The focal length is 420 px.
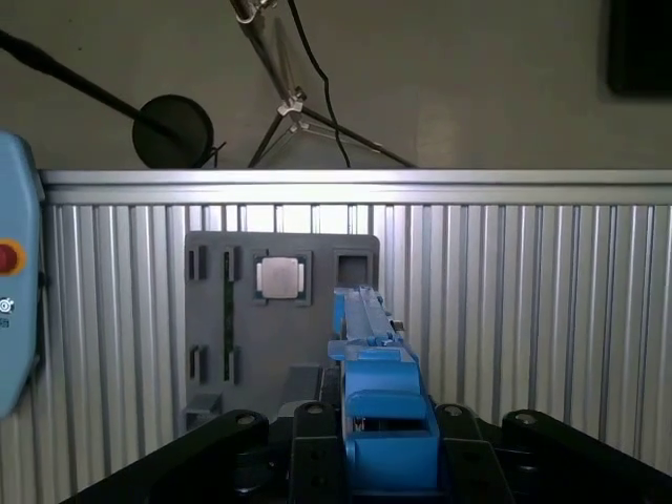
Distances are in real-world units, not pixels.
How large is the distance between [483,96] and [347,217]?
101.8cm

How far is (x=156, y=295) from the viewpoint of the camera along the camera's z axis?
45.4 centimetres

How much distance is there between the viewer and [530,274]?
1.478 feet

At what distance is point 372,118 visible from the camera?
1.26 meters

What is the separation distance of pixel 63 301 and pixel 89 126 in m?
1.05

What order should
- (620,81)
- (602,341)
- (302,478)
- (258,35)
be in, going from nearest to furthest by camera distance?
(302,478), (602,341), (258,35), (620,81)

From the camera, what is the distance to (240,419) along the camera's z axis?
0.366ft

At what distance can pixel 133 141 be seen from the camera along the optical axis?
1230mm

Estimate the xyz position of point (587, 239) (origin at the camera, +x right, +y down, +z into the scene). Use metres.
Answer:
(0.274, -0.020, 0.448)

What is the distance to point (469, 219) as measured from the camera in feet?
1.49

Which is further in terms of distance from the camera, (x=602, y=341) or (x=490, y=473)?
(x=602, y=341)

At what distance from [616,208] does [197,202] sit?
0.45 meters

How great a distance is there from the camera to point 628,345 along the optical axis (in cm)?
45.0

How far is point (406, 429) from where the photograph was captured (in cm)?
10.7

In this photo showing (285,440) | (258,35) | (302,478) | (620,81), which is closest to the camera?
(302,478)

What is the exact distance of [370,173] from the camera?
44.4cm

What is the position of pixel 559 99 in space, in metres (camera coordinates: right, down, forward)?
(0.678, -0.481, 1.249)

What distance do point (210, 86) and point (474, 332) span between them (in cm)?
115.3

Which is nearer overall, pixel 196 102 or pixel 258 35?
pixel 258 35

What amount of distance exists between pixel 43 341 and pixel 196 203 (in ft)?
0.76

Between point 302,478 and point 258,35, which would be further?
point 258,35

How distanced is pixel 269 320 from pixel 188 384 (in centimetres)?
10.5

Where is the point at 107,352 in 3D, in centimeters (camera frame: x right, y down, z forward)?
(-25.1, 10.4, 45.4)
